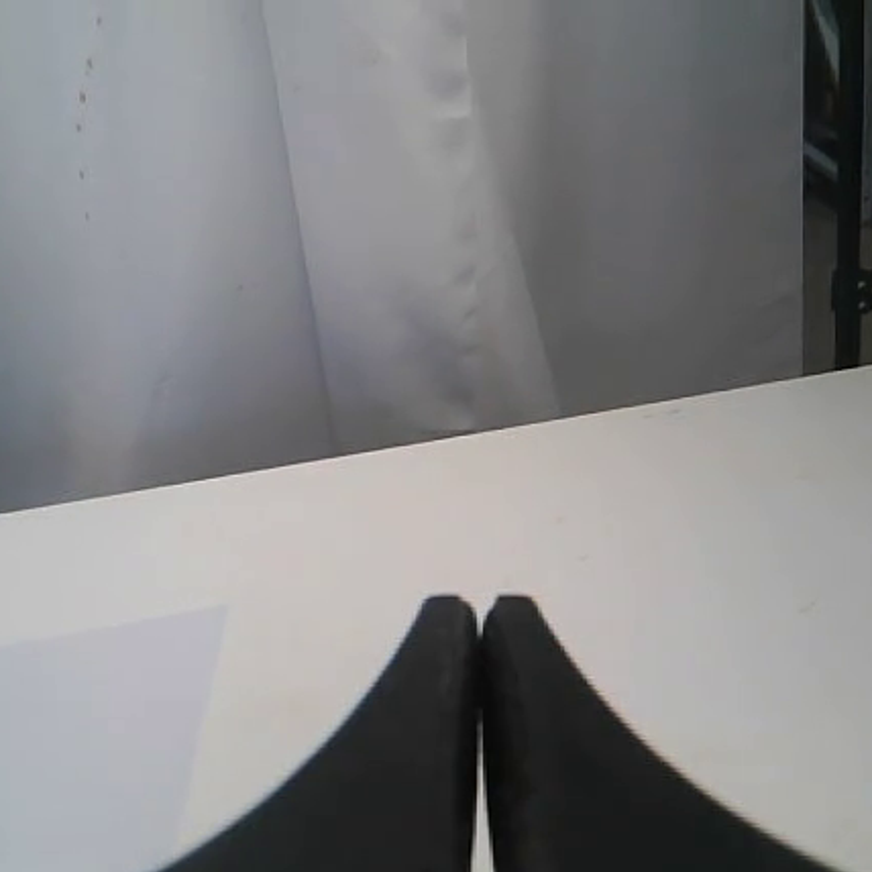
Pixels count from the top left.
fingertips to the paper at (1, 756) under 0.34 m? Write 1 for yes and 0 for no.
0
